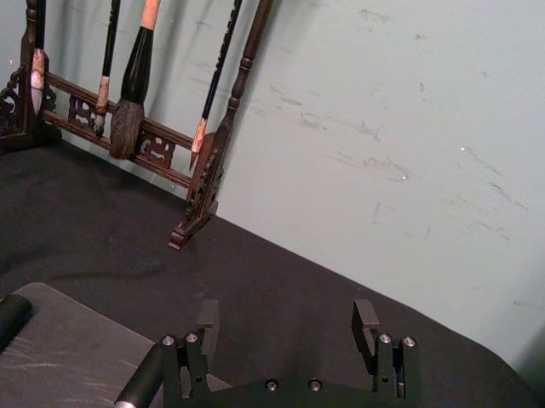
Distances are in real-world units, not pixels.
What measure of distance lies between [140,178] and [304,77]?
0.856 feet

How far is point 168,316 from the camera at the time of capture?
0.28 m

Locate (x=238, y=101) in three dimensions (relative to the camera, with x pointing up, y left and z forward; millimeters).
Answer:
(103, 32, 336)

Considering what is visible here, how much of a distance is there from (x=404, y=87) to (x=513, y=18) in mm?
100

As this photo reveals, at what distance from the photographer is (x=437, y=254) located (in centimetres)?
38.2

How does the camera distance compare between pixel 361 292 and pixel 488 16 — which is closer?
pixel 488 16

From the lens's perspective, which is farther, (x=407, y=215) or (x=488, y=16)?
(x=407, y=215)

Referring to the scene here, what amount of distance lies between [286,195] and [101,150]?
27.3 cm

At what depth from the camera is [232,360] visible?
0.27 metres

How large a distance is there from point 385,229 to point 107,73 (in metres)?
0.35

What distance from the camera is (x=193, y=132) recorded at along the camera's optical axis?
1.378 feet

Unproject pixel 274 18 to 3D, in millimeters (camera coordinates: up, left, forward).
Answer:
(194, -4, 347)

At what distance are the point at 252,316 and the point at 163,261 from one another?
106 millimetres

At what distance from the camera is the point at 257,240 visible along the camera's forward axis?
1.416 ft

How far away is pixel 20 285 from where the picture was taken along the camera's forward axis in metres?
0.26

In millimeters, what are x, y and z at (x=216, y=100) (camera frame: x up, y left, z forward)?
(123, 63, 396)

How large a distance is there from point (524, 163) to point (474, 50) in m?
0.12

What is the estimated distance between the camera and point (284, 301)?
351 millimetres

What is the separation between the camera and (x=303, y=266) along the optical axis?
417 mm

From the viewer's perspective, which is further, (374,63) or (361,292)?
(361,292)

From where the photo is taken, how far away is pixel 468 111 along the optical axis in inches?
12.74
